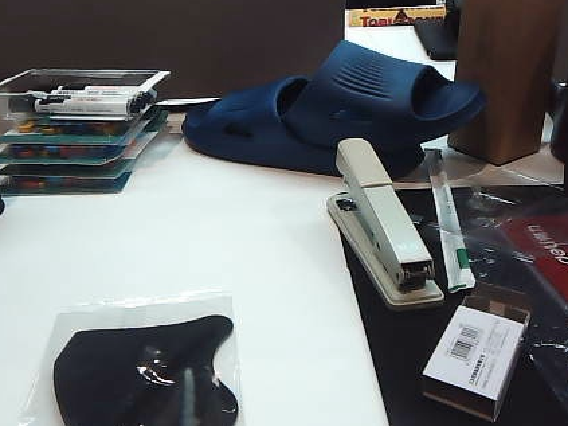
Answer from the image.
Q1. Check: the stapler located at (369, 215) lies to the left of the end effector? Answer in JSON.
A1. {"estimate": false}

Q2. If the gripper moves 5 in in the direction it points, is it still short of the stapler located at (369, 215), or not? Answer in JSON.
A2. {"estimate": true}

